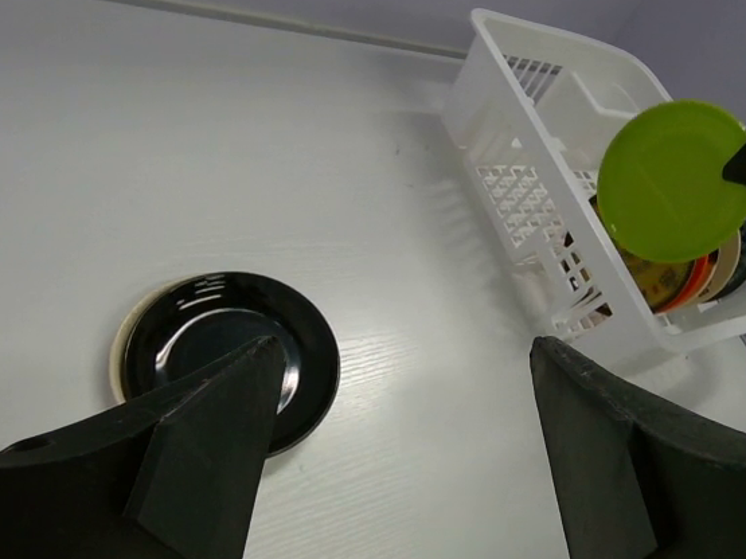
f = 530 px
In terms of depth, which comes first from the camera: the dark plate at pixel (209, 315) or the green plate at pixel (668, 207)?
The dark plate.

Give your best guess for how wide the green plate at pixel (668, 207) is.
12.2 cm.

